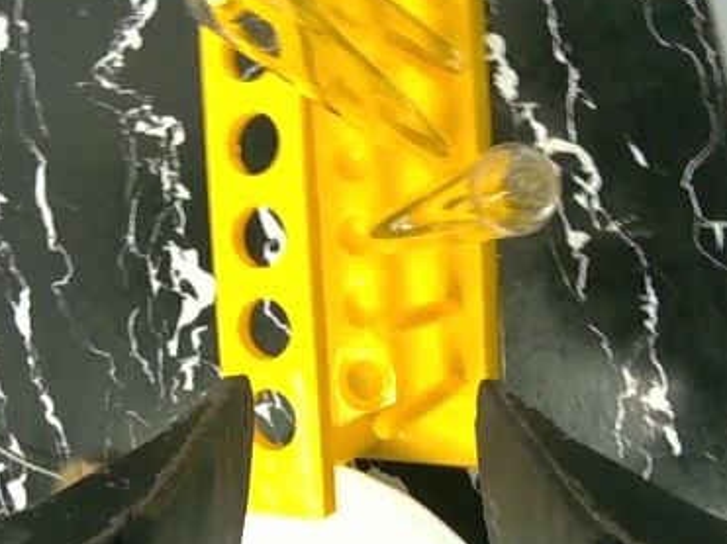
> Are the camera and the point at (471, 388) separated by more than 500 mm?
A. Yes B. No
B. No
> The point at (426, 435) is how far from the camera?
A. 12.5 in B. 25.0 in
A. 12.5 in
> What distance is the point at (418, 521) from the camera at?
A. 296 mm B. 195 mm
A. 296 mm
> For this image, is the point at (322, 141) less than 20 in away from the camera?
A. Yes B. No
A. Yes
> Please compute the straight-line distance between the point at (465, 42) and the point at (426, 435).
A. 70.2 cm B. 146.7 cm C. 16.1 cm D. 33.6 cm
C. 16.1 cm
